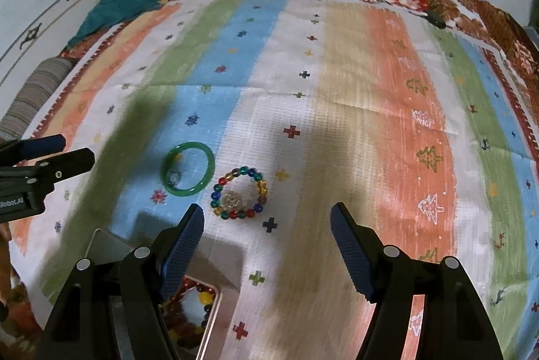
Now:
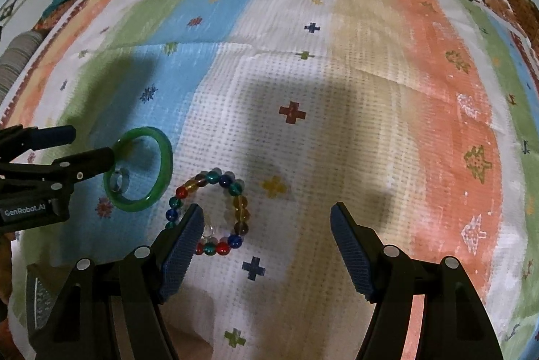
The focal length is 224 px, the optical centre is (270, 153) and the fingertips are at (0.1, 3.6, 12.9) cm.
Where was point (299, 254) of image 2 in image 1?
[299, 213]
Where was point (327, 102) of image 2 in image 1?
[313, 124]
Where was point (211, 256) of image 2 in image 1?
[242, 219]
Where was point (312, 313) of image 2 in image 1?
[309, 250]
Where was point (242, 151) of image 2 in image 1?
[261, 155]
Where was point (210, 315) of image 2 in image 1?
[239, 263]
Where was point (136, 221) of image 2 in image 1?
[187, 203]
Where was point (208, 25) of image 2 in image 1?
[231, 72]
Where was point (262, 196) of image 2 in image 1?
[275, 180]
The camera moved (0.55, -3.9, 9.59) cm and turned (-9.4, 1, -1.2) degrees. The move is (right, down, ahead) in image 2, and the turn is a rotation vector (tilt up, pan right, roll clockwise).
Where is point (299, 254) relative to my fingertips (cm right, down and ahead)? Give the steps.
Same point in image 1: (299, 213)
Lens distortion: small
With the camera's turn undone = (299, 213) rotated by (9.4, -1, 1.2) degrees = (293, 175)
Disparity in y = 175 - 254 = -79 px
Pixels from centre = 175 - 153 = 22 px
Depth = (focal length * move down - pixels from centre * move ahead) / disparity = (224 * (-3.9) - 22 * 9.59) / (-79) = (-873.6 - 210.98) / (-79) = -1084.58 / (-79) = 13.7 cm
Right of the camera: about 1.9 cm
Down from the camera: about 6.7 cm
From the fingertips = (right, down, depth) - fingertips = (1.9, 6.7, 13.7) - (0.1, 3.6, 12.9) = (1.8, 3.1, 0.8) cm
Between the fingers? no
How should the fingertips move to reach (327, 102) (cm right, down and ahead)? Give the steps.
Same point in image 1: (313, 124)
Lens distortion: small
With the camera's turn undone = (313, 124) rotated by (9.4, -1, 1.2) degrees = (311, 87)
Disparity in x = 311 - 327 = -16 px
Pixels from centre = 311 - 270 = 41 px
Depth = (focal length * move right - pixels from centre * move ahead) / disparity = (224 * 0.55 - 41 * 9.59) / (-16) = (123.2 - 393.19) / (-16) = -269.99 / (-16) = 16.9 cm
Right of the camera: about 4.5 cm
Down from the camera: about -4.0 cm
From the fingertips = (right, down, depth) - fingertips = (4.5, -4.0, 16.9) - (0.1, 3.6, 12.9) = (4.4, -7.6, 4.0) cm
Between the fingers? no
